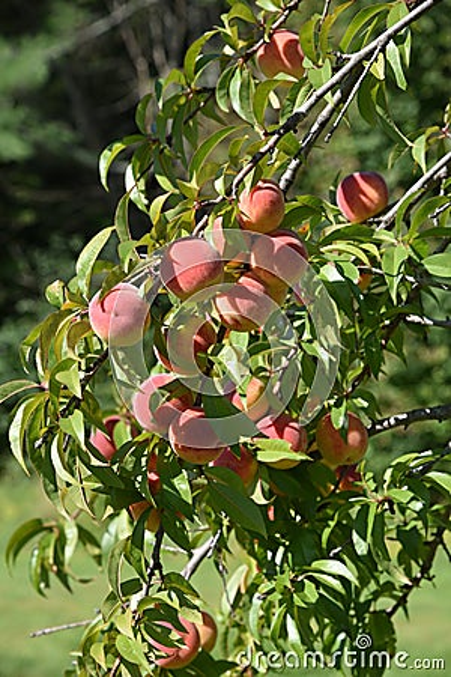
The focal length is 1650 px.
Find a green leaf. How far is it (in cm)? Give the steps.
Pixel: (90, 258)
Edges: (80, 289), (107, 227)
Size in pixels = √((107 − 80)² + (289 − 227)²) = 68 px
Real size ≈ 7.1 cm
Distance from the camera = focal length × real size ÷ size in pixels = 1650 × 7.1 ÷ 68 = 172.3 cm
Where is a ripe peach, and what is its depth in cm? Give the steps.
Pixel: (119, 315)
Edges: (113, 288), (127, 345)
Size in pixels = √((127 − 113)² + (345 − 288)²) = 59 px
Real size ≈ 5.8 cm
Distance from the camera = focal length × real size ÷ size in pixels = 1650 × 5.8 ÷ 59 = 162.2 cm
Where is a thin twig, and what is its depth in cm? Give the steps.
Pixel: (60, 628)
Edges: (30, 635), (92, 620)
Size in pixels = √((92 − 30)² + (635 − 620)²) = 64 px
Real size ≈ 8.0 cm
Distance from the camera = focal length × real size ÷ size in pixels = 1650 × 8.0 ÷ 64 = 206.2 cm
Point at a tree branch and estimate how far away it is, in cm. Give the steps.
Pixel: (202, 554)
Edges: (184, 576), (221, 530)
Size in pixels = √((221 − 184)² + (576 − 530)²) = 59 px
Real size ≈ 7.3 cm
Distance from the camera = focal length × real size ÷ size in pixels = 1650 × 7.3 ÷ 59 = 204.2 cm
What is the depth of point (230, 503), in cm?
168.7
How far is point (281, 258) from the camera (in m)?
1.674
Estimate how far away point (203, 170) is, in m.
1.792
